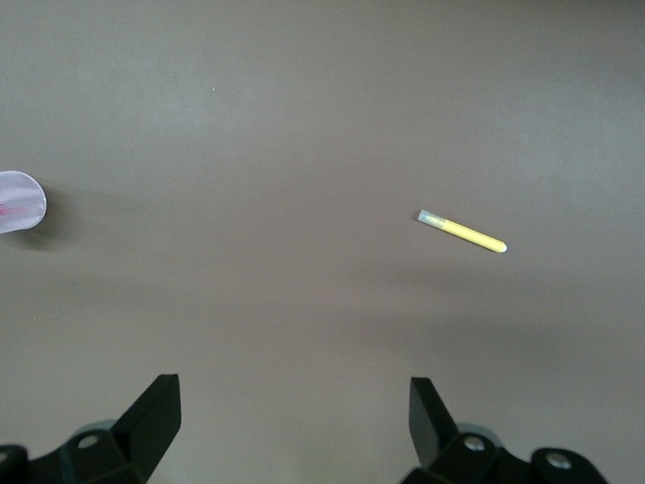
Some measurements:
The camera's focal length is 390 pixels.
Operator: Camera distance of the spot at pixel 242,81 (centimetres)?
Robot: about 51.7 centimetres
Operator: Are the camera and the spot at pixel 473,230 more than 90 centimetres apart? Return a boolean.
Robot: false
Operator: Distance between the spot at pixel 242,81 and the spot at pixel 597,237 please
[centimetres]
Robot: about 54.5 centimetres
Operator: Camera-to-spot at pixel 544,276 range (centimetres)?
Robot: about 56.8 centimetres
Operator: Tell me the distance between the camera and the spot at pixel 25,314. [centimetres]
Robot: about 57.7 centimetres
Operator: Find the real distance, not the image one, between the spot at pixel 544,276 and the spot at pixel 473,230. [centimetres]
Robot: about 13.1 centimetres
Operator: how far away is the spot at pixel 597,237 from the camera in this shot
[centimetres]
Robot: about 55.7 centimetres
Operator: Depth of the spot at pixel 103,359 from the viewer (centimetres)?
Robot: about 59.1 centimetres
